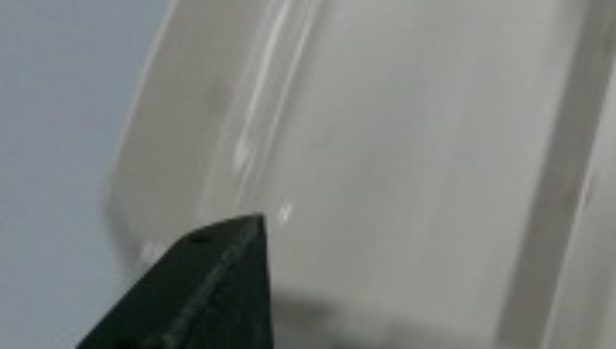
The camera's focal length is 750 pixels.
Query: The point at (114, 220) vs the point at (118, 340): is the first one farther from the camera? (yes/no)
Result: Yes.
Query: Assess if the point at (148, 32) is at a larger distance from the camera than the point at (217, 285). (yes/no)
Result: Yes.
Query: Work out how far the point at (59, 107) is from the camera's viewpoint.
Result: It's roughly 31.9 centimetres from the lens.
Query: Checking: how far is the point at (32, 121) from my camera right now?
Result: About 32.0 centimetres from the camera.
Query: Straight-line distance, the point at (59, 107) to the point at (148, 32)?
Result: The distance is about 4.6 centimetres.
